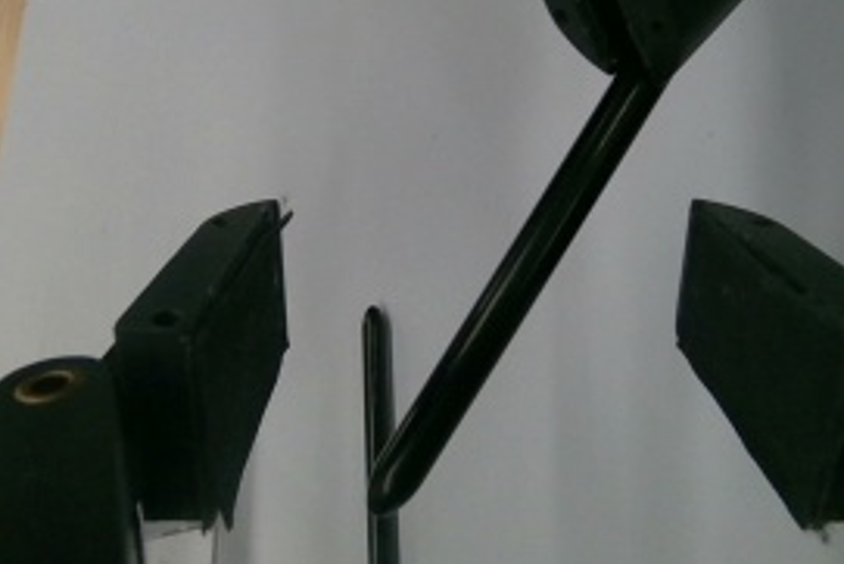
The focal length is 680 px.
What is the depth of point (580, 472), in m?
0.18
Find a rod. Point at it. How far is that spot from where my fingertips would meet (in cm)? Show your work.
Where the fingertips would meet: at (469, 252), depth ≈ 11.4 cm
Rod: at (403, 465), depth ≈ 10.0 cm
Ahead = object depth - fingertip depth = 10.0 - 11.4 = -1.4 cm
Right of the fingertips ≈ -1.1 cm
Down from the fingertips ≈ 3.1 cm
Total distance = √(ahead² + right² + down²) = √((-1.4)² + (-1.1)² + 3.1²) = 3.6 cm
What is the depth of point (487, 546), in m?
0.19
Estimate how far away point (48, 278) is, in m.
0.34
